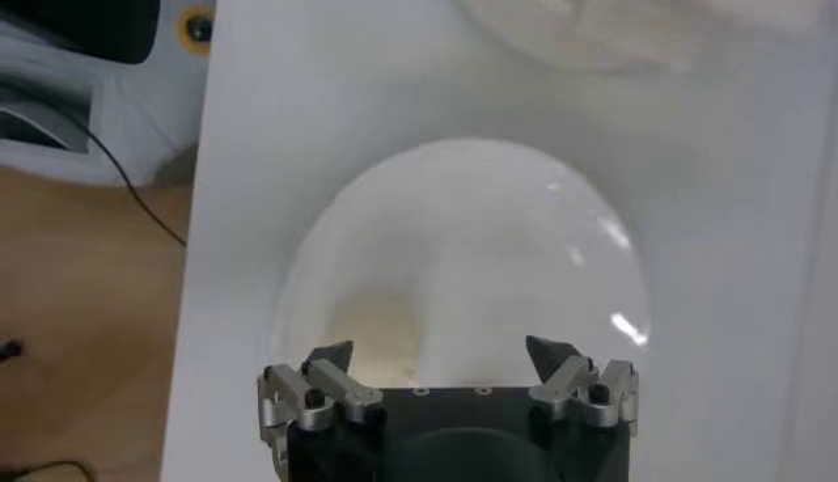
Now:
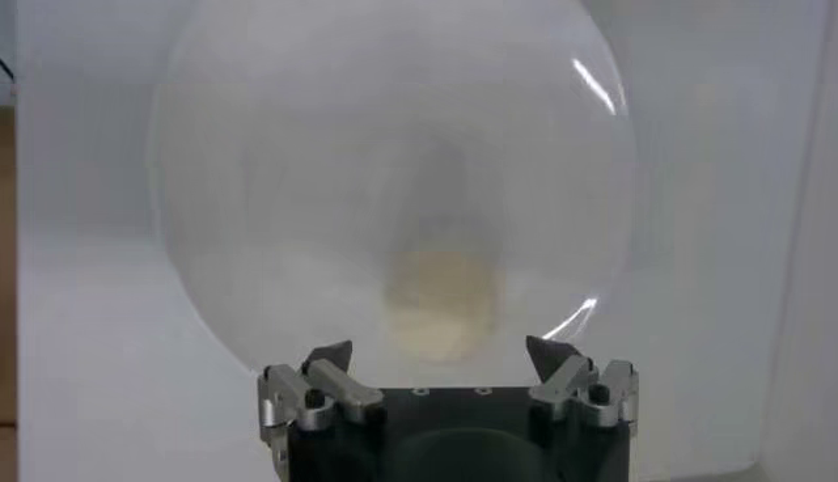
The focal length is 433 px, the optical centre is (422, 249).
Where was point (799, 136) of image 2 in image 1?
[796, 289]
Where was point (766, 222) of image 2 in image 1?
[768, 361]
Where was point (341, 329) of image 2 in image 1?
hidden
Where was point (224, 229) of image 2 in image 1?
hidden
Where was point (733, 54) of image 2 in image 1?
[735, 223]
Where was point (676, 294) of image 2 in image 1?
[685, 423]
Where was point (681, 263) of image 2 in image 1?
[690, 397]
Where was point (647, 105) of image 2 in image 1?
[660, 266]
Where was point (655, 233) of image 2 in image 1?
[666, 371]
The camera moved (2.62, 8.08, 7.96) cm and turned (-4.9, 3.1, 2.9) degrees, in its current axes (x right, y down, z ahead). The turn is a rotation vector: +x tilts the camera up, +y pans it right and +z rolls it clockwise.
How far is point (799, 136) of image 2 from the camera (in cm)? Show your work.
Match in image 1: (796, 289)
Lens distortion: small
Corrected for the turn = (796, 289) rotated by (4.9, -3.1, -2.9) degrees = (757, 233)
Shift in y = 233 - 136 = 97 px
Pixels from centre = 233 - 249 = -16 px
Depth = (focal length × move down - pixels from centre × move ahead) / shift = (433 × 8.08 - (-16) × 7.96) / 97 = (3498.64 - (-127.36)) / 97 = 3626 / 97 = 37.4 cm
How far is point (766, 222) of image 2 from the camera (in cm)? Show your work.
Match in image 1: (768, 361)
Lens distortion: small
Corrected for the turn = (768, 361) rotated by (4.9, -3.1, -2.9) degrees = (730, 303)
Shift in y = 303 - 222 = 81 px
Pixels from centre = 303 - 249 = 54 px
Depth = (focal length × move down - pixels from centre × move ahead) / shift = (433 × 8.08 - 54 × 7.96) / 81 = (3498.64 - 429.84) / 81 = 3068.8 / 81 = 37.9 cm
